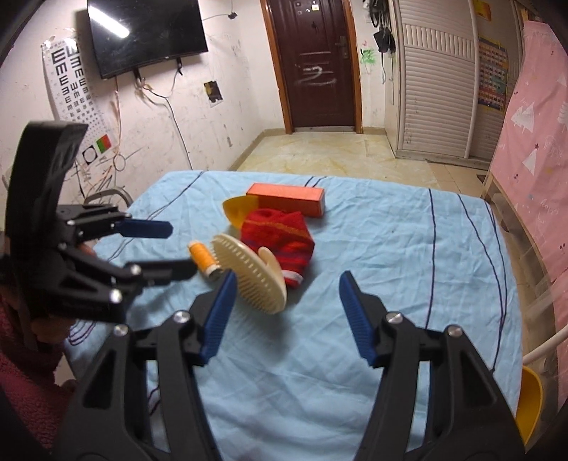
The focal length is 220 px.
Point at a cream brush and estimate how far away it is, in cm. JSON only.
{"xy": [254, 275], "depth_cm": 14.2}
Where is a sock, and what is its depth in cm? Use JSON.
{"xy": [280, 238], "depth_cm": 19.6}
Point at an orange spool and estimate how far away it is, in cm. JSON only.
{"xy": [203, 256], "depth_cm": 20.5}
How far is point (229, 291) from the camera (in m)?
0.097
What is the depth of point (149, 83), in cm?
87.9
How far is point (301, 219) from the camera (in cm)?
20.1
